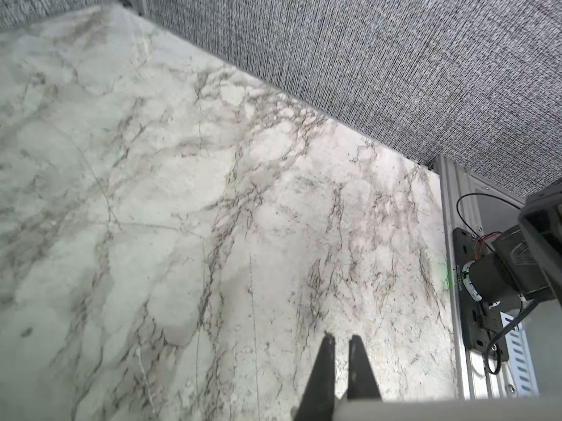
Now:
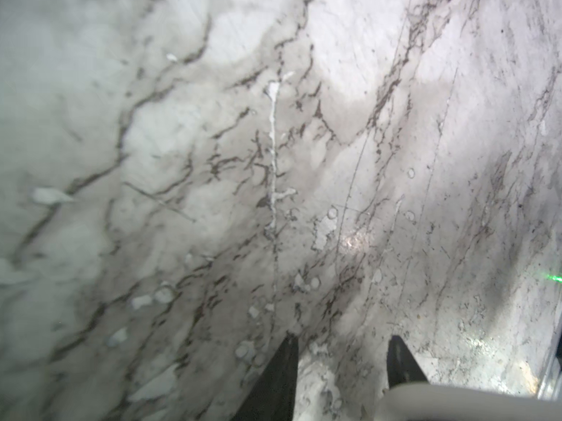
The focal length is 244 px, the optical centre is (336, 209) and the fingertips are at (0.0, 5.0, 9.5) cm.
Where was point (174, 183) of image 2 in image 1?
out of view
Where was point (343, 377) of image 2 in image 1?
out of view
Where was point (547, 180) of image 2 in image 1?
[368, 246]
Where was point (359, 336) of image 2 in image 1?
out of view
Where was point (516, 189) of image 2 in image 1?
[337, 273]
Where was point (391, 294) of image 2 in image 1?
[249, 401]
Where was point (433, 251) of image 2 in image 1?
[275, 356]
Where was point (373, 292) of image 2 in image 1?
[233, 408]
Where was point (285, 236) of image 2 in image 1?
[162, 412]
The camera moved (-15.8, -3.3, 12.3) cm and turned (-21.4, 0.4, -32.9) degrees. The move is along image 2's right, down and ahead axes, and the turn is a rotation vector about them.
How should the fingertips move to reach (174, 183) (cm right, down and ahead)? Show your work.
Same point in image 1: out of view, so can't triangulate
Estimated depth ≈ 7.3 cm
Right of the camera = (x − centre x) × depth ÷ focal length = (174 − 336) × 7.3 ÷ 244 = -4.8 cm
Down from the camera = (y − centre y) × depth ÷ focal length = (183 − 209) × 7.3 ÷ 244 = -0.8 cm
Offset = (right, down, depth) − fingertips = (-4.8, -0.8, 7.3) − (0.0, 5.0, 9.5) = (-4.8, -5.8, -2.2) cm
If I closed now, would that point be between the fingertips? no
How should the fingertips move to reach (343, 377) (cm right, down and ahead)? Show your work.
Same point in image 1: out of view, so can't triangulate
Estimated depth ≈ 11.1 cm
Right of the camera ≈ 0.3 cm
Down from the camera ≈ 7.2 cm
Offset = (right, down, depth) − fingertips = (0.3, 7.2, 11.1) − (0.0, 5.0, 9.5) = (0.3, 2.2, 1.6) cm
If I closed now, would that point be between the fingertips? no
